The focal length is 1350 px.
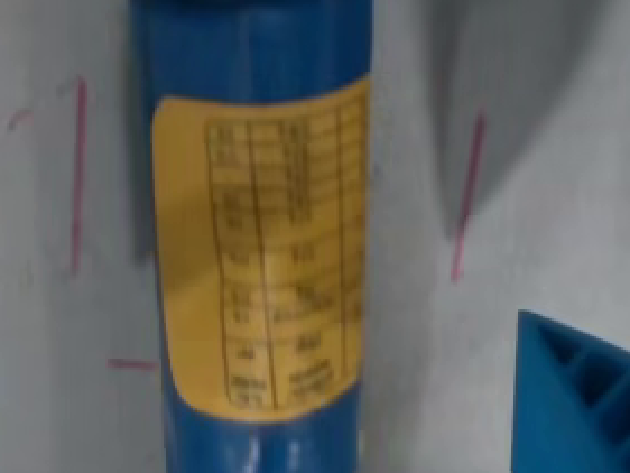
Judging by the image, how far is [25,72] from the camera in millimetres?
219

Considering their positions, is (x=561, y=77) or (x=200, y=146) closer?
(x=200, y=146)

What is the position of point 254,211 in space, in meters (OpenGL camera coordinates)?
(-0.009, 0.003, -0.191)

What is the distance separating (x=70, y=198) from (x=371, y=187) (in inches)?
1.99

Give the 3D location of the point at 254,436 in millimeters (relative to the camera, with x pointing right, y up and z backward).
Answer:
(-9, -30, -204)

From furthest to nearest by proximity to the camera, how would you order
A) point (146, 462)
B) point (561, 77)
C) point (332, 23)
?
point (146, 462) > point (561, 77) > point (332, 23)

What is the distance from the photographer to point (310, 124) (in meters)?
0.187

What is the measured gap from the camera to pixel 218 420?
8.06 inches

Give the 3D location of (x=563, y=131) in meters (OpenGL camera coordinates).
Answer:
(0.041, 0.017, -0.228)

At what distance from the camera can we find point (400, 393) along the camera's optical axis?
24.3 cm

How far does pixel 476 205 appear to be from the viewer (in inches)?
9.11

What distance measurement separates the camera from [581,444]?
130 millimetres

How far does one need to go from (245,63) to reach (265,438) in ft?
0.190

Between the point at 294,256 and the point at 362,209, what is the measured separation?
14 millimetres

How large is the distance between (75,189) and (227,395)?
48 millimetres

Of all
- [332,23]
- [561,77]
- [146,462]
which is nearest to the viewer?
[332,23]

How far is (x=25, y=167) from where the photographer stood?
225 mm

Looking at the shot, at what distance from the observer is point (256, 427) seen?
0.204 metres

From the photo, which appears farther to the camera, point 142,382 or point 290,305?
point 142,382

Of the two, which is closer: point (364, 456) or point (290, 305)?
point (290, 305)

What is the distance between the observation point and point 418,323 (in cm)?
23.8

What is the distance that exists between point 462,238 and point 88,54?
0.070 metres

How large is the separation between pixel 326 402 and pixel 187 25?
0.199ft
